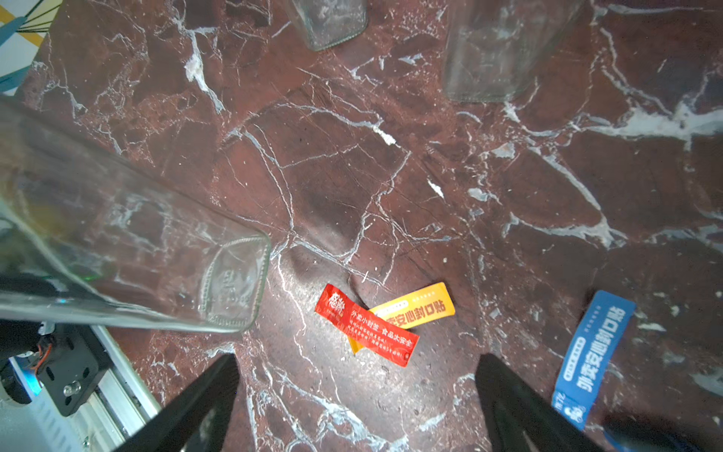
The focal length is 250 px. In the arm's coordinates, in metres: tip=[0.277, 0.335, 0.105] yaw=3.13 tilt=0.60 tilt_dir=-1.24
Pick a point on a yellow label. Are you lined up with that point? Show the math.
Yellow label: at (425, 305)
Where the gripper would land if lowered straight down: (385, 309)
Error right in the picture ~ 0.029 m
Error up in the picture ~ 0.005 m
Picture right, in the arm's axes = (cos(yaw), sin(yaw)) = (cos(3.13), sin(3.13)) = (-1.000, 0.012)
Picture up, in the arm's axes = (-sin(yaw), cos(yaw)) = (-0.012, -1.000)
Move = error right * picture right + error up * picture up = 0.029 * (-1.000, 0.012) + 0.005 * (-0.012, -1.000) = (-0.029, -0.005) m
New position = tip + move = (0.277, 0.335) + (-0.029, -0.005) = (0.248, 0.330) m
Length of the move = sqrt((-0.029)**2 + (-0.005)**2) = 0.029 m
Lined up (within 0.02 m)? 0.029 >= 0.02, so no
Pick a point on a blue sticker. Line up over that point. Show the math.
Blue sticker: at (603, 324)
Where the gripper would land if lowered straight down: (385, 309)
Error right in the picture ~ 0.131 m
Error up in the picture ~ 0.001 m
Picture right, in the arm's axes = (cos(yaw), sin(yaw)) = (cos(3.13), sin(3.13)) = (-1.000, 0.012)
Picture up, in the arm's axes = (-sin(yaw), cos(yaw)) = (-0.012, -1.000)
Move = error right * picture right + error up * picture up = 0.131 * (-1.000, 0.012) + 0.001 * (-0.012, -1.000) = (-0.131, 0.001) m
New position = tip + move = (0.277, 0.335) + (-0.131, 0.001) = (0.146, 0.336) m
Length of the move = sqrt((-0.131)**2 + 0.001**2) = 0.131 m
Already lined up (within 0.02 m)? 0.131 >= 0.02, so no
